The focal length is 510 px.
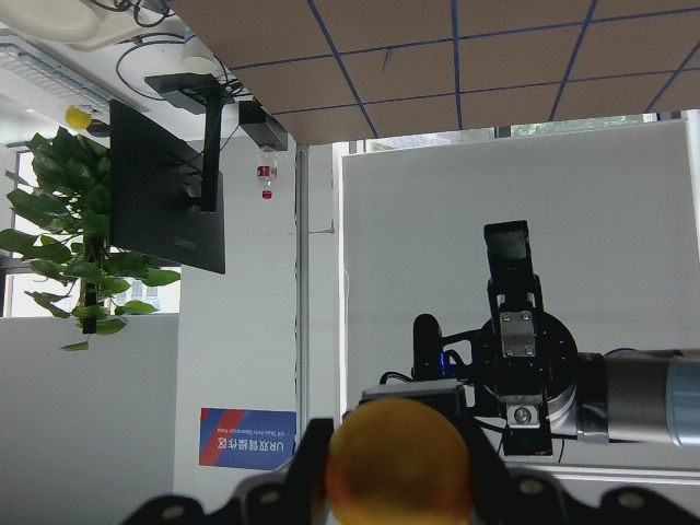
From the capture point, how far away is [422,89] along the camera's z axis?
1187mm

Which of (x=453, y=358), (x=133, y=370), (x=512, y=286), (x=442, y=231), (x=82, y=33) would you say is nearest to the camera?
(x=512, y=286)

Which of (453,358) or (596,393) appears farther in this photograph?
(596,393)

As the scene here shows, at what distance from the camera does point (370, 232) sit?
2649 mm

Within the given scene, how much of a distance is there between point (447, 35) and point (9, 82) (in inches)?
41.32

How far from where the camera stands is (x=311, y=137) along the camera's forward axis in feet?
4.819

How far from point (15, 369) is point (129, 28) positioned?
8.975ft

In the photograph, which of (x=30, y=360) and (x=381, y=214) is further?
(x=30, y=360)

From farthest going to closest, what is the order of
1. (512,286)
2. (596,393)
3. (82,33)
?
(82,33) > (596,393) > (512,286)

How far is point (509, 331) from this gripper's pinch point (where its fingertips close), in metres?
0.195

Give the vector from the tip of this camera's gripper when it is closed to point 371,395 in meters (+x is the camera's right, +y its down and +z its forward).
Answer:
(-0.004, -0.002, 0.051)

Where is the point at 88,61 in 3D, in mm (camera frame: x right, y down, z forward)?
(-622, -473, 1193)

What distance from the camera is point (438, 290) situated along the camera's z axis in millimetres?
2538

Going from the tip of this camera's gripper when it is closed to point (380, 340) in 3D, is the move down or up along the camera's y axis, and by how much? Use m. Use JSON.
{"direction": "down", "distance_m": 0.339}

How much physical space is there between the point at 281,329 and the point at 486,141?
1.408 metres

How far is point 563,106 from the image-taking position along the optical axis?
128.5cm

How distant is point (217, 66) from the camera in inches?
42.62

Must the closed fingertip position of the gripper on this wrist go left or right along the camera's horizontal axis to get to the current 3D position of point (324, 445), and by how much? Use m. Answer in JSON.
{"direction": "left", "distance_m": 0.019}

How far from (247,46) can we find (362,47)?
226 mm

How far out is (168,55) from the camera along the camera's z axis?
3.842ft

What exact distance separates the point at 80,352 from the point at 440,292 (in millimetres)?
2076

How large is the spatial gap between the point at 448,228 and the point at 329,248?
2.019ft

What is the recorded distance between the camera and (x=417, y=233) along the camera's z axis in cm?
259.4

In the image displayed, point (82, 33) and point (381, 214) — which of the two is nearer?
point (82, 33)

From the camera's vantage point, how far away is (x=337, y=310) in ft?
8.496

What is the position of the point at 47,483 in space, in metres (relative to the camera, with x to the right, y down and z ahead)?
(-1.736, 1.263, 2.880)

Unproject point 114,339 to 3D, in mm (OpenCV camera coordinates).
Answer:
(-1353, 438, 2891)
